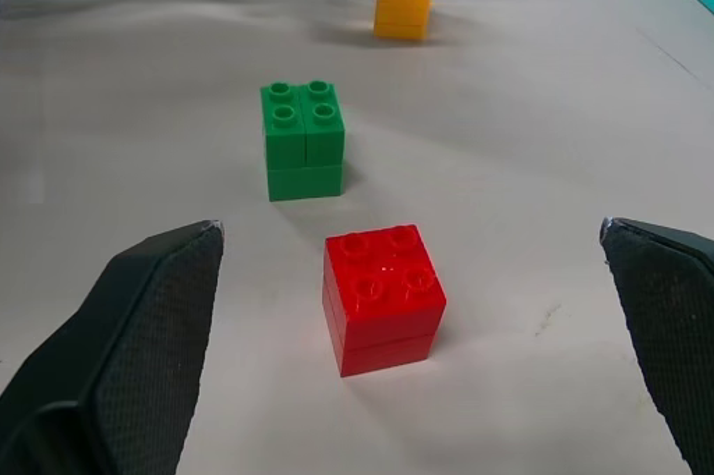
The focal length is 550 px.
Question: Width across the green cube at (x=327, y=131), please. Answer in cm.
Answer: 1.5 cm or so.

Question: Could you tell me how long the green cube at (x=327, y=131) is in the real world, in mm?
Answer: 35 mm or so.

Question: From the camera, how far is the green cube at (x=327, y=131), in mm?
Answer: It's roughly 209 mm from the lens.

